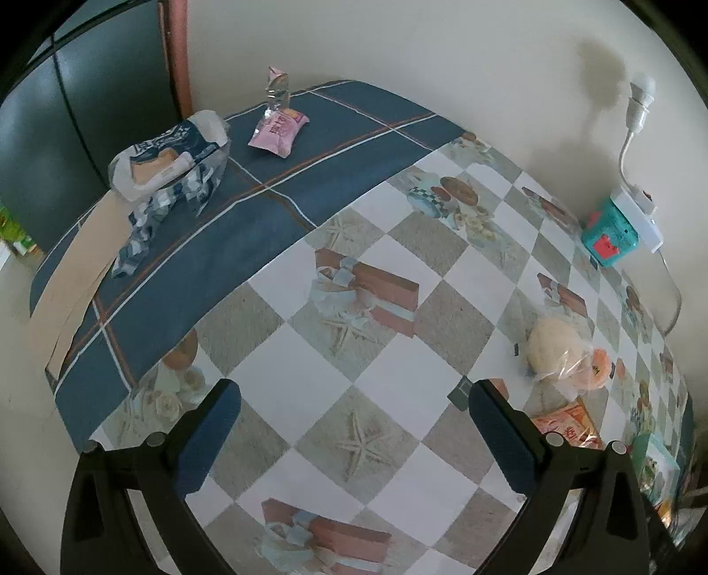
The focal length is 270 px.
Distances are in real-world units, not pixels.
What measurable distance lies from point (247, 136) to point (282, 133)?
0.078m

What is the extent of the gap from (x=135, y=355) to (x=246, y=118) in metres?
0.362

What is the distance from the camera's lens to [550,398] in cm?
20.0

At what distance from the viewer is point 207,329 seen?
0.615ft

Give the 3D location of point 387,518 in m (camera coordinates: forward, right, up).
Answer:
(0.147, 0.025, -0.151)

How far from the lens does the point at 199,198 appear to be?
0.709 feet

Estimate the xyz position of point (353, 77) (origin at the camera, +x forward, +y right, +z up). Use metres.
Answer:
(0.439, 0.001, 0.493)

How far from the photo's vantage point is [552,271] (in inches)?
10.58

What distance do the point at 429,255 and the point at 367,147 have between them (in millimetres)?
180

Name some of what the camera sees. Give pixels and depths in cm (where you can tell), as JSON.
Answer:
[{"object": "wrapped bun", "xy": [552, 349], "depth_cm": 18.0}, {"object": "pink packet", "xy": [277, 131], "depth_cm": 25.9}, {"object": "blue-white bread bag", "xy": [168, 155], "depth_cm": 22.4}, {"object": "dark cabinet", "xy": [89, 110]}]

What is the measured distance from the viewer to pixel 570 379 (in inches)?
8.29

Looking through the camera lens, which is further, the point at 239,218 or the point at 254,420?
the point at 239,218

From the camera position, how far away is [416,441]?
0.174 m

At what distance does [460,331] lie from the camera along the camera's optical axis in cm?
21.7

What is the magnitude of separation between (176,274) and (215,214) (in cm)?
7.3

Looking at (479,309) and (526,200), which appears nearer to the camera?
(479,309)

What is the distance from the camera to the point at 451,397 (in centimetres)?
19.2

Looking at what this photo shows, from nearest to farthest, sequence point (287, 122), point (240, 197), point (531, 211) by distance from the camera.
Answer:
point (240, 197) → point (287, 122) → point (531, 211)
